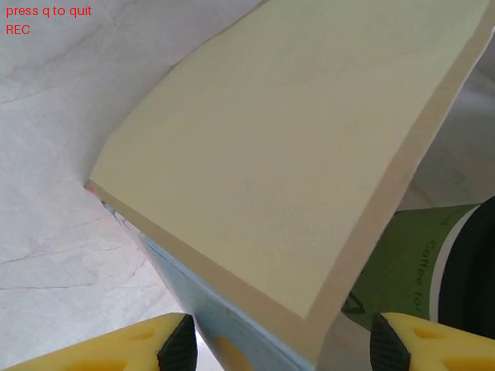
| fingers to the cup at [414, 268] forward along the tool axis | 2.5 in. |
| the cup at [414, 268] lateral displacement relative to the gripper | 2.1 in right. |
